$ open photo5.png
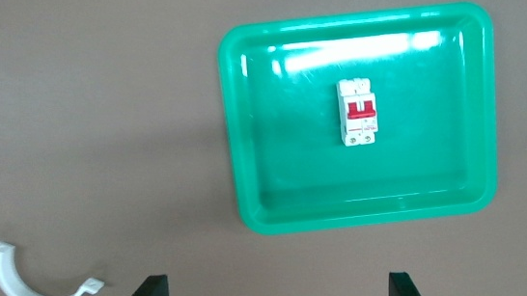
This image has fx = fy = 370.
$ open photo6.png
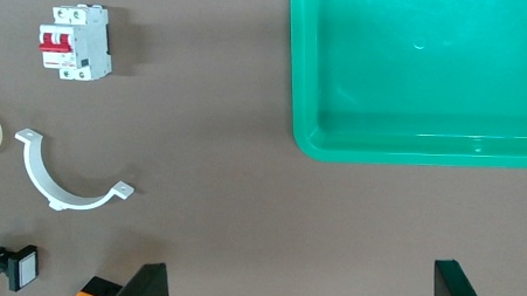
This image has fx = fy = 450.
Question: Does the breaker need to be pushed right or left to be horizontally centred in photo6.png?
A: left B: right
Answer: B

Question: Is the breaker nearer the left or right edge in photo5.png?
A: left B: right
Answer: B

